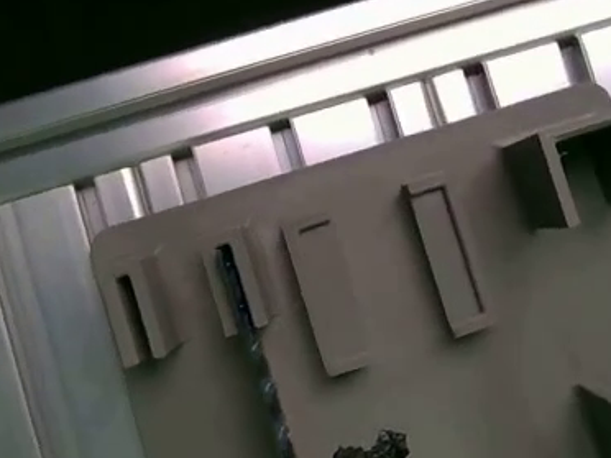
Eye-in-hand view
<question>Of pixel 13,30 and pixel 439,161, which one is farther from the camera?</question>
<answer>pixel 13,30</answer>
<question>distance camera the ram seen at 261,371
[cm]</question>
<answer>24 centimeters</answer>
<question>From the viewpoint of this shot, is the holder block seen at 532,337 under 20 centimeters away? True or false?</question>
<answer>false</answer>
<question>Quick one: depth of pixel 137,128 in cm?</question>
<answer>25 centimeters</answer>
